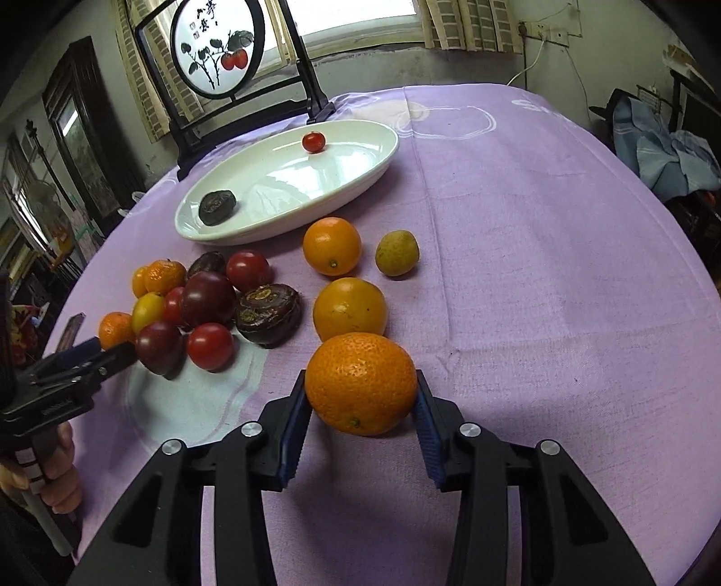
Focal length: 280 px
(1) Of the big orange located at (361, 383) and the red tomato located at (248, 269), is the red tomato located at (248, 269) the one that isn't nearer the camera?
Solution: yes
(2) If a card slides sideways across the lens and the red tomato located at (248, 269) is still visible after the big orange located at (361, 383) is hidden, which side did the card come from, right or left?
Solution: right
(3) Cutting a taut straight cable from the camera to each object, which object, the big orange located at (361, 383) or the dark wrinkled fruit located at (269, 312), gets the longer cable?
Solution: the dark wrinkled fruit
(4) Scanning the image right to left, which of the big orange located at (361, 383) or the red tomato located at (248, 269) would the arm reach last?
Solution: the red tomato
